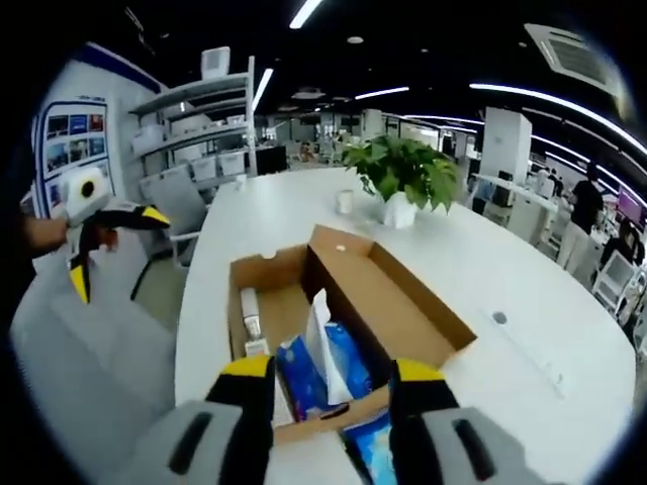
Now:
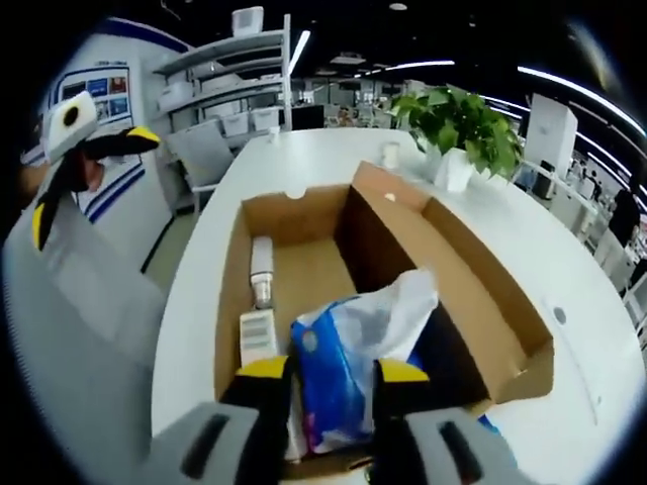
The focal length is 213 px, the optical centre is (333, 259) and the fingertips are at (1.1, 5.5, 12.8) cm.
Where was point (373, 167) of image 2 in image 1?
[325, 228]
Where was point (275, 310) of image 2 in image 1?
[266, 339]
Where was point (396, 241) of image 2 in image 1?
[341, 290]
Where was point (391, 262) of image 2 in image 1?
[340, 301]
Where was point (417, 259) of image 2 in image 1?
[353, 298]
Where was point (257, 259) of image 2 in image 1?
[246, 305]
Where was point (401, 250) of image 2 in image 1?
[344, 296]
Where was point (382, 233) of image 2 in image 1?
[332, 282]
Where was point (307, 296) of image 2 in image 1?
[284, 328]
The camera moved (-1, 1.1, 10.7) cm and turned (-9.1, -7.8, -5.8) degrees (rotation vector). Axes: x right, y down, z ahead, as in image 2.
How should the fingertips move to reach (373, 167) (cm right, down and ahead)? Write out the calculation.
Match in image 1: (325, 228)
Lens distortion: too large to triangulate
Depth ~ 28.4 cm
Right of the camera ~ 5.8 cm
Down from the camera ~ -13.4 cm
From the fingertips = (right, down, depth) - fingertips = (5.8, -13.4, 28.4) - (1.1, 5.5, 12.8) = (4.7, -18.9, 15.6) cm
Between the fingers? no
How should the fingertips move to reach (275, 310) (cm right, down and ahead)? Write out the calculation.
Match in image 1: (266, 339)
Lens distortion: too large to triangulate
Depth ~ 23.1 cm
Right of the camera ~ -6.6 cm
Down from the camera ~ 5.8 cm
From the fingertips = (right, down, depth) - fingertips = (-6.6, 5.8, 23.1) - (1.1, 5.5, 12.8) = (-7.7, 0.3, 10.3) cm
Between the fingers? no
